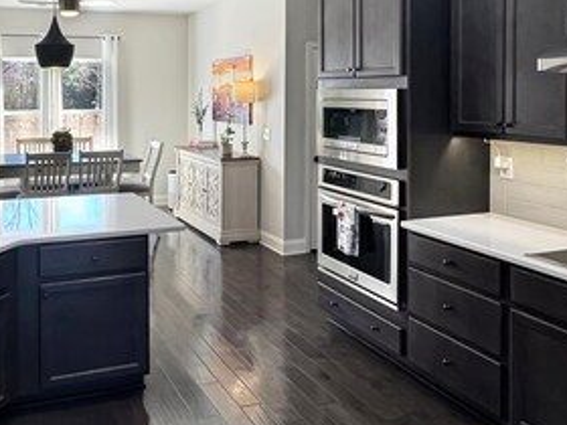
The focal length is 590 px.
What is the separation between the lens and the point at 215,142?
712 centimetres

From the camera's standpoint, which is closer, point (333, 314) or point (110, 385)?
point (110, 385)

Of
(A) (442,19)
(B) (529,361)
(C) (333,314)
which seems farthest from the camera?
(C) (333,314)

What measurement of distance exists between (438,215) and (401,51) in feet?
3.12

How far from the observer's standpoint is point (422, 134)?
3505 millimetres

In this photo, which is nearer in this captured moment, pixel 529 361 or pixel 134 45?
pixel 529 361

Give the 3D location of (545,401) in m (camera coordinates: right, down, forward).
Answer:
(1.04, 0.75, 2.90)

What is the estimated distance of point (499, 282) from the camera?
303 centimetres

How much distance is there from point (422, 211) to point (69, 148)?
12.2 feet

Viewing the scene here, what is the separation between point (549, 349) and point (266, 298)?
90.5 inches

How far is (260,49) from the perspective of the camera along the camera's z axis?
6.12 meters

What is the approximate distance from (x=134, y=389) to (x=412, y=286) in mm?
1599

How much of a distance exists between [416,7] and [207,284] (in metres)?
2.77

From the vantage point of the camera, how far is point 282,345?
4.00m

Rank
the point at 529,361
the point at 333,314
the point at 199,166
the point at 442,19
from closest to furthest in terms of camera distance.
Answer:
the point at 529,361 → the point at 442,19 → the point at 333,314 → the point at 199,166

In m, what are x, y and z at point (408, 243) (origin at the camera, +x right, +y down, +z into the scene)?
(0.65, 0.14, 3.53)

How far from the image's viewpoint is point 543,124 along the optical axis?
3.08 m

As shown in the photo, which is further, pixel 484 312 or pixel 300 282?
pixel 300 282

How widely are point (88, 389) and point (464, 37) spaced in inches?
109

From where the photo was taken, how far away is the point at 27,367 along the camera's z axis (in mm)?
2845

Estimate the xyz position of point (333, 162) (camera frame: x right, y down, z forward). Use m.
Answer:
(0.30, -0.35, 4.05)

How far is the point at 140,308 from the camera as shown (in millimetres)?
3122

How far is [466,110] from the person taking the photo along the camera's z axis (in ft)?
11.4
